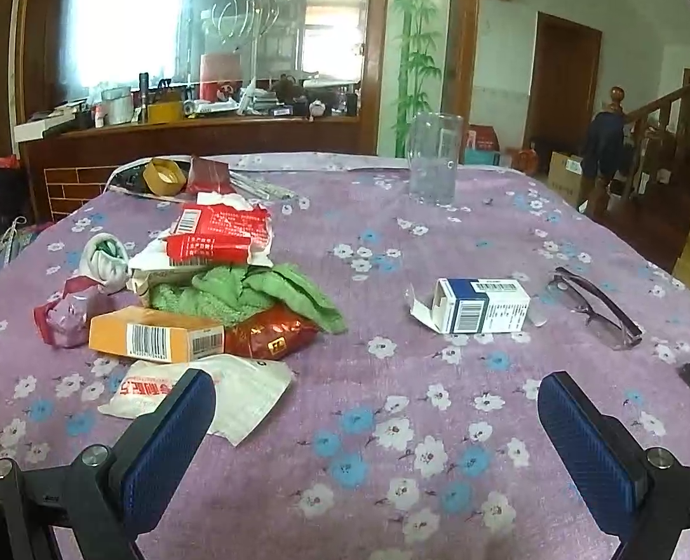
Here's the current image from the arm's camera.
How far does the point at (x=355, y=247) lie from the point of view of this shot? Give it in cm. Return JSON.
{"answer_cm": 46.4}
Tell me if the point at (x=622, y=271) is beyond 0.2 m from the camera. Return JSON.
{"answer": true}
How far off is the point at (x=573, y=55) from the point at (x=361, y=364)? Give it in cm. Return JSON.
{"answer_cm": 509.6}
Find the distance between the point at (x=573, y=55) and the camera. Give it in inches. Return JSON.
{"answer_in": 140.1}
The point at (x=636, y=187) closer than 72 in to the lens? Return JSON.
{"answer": false}
